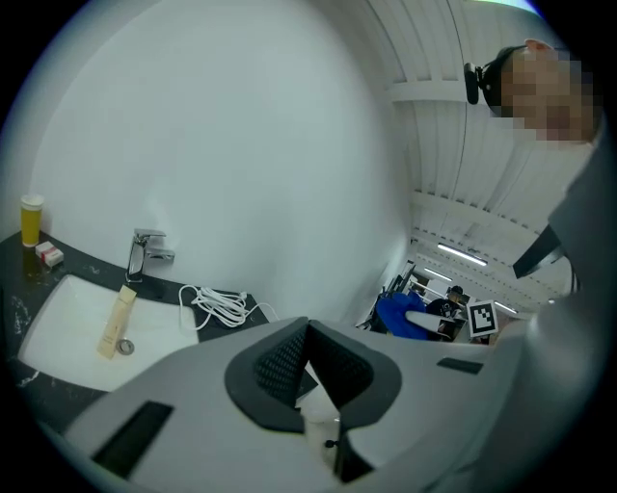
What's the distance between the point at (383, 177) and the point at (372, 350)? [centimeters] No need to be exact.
about 190 cm
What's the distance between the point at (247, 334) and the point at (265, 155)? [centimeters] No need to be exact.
about 75 cm
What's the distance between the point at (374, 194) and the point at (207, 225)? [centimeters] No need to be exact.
about 157 cm
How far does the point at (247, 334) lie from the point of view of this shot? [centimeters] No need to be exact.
about 8 cm
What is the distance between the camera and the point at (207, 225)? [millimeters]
about 555 mm
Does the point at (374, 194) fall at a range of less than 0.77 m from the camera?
no
